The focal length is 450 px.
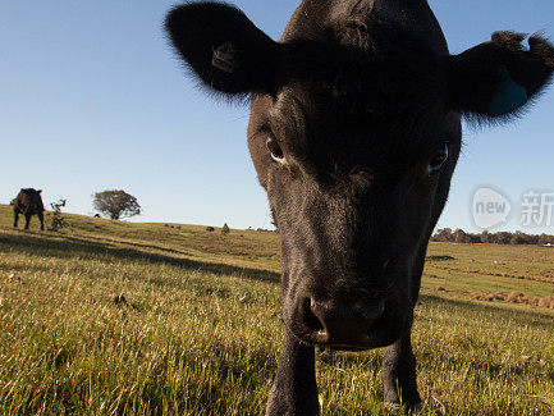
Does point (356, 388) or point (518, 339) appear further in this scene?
point (518, 339)

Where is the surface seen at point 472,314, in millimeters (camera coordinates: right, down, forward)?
(5501, 3025, 13311)

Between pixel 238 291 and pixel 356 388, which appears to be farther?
pixel 238 291

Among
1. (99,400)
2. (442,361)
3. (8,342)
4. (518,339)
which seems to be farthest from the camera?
(518,339)

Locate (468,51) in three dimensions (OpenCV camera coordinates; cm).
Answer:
(124, -102, 307)

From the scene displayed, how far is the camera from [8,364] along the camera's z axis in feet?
8.78

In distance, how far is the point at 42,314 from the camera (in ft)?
14.3

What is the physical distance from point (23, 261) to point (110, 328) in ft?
21.7

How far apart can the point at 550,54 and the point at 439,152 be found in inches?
46.8

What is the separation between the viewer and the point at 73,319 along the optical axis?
4.13 metres

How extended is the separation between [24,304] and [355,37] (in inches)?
173

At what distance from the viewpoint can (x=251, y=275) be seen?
56.1 feet

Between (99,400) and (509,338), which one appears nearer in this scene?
(99,400)

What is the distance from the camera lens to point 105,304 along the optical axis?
5.30 meters

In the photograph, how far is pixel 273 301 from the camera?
28.5 feet

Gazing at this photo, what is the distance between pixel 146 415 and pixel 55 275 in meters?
5.93

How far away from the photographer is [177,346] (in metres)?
3.71

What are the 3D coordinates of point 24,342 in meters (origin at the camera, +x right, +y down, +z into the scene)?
(-1.82, 0.97, 3.13)

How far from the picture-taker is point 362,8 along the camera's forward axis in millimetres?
3218

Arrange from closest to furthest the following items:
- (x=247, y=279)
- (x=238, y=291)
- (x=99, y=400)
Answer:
(x=99, y=400), (x=238, y=291), (x=247, y=279)

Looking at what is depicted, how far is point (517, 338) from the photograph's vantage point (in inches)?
319

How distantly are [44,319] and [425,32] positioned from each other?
4.06m

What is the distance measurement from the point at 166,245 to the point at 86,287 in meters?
34.8
